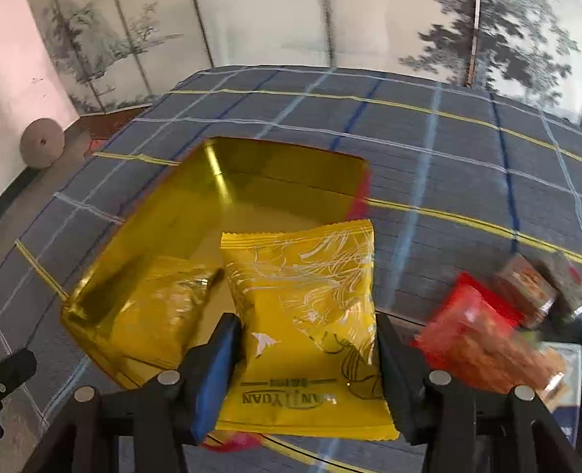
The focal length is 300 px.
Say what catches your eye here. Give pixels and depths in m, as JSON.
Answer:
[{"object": "folding screen", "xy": [357, 0], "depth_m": 0.726}]

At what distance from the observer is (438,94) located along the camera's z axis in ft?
1.357

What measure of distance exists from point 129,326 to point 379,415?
0.633 ft

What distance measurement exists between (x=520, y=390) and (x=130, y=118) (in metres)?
1.976

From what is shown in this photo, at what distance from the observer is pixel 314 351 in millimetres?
97

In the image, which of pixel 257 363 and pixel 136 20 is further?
pixel 136 20

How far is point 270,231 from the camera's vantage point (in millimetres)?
269

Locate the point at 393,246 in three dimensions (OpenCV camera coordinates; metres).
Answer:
(0.085, 0.009, 0.238)

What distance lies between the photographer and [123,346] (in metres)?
0.196

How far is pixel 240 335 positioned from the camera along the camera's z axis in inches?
4.20

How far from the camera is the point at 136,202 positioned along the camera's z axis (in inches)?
13.04

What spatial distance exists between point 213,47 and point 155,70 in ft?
1.344

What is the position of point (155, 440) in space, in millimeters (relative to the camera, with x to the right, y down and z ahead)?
(-32, 46, 52)

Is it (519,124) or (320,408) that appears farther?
(519,124)

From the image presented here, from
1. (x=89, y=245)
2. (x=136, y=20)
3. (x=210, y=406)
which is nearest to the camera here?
(x=210, y=406)

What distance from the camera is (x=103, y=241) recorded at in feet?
0.972

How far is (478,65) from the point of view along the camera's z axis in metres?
0.691

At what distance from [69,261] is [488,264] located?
17.19 inches
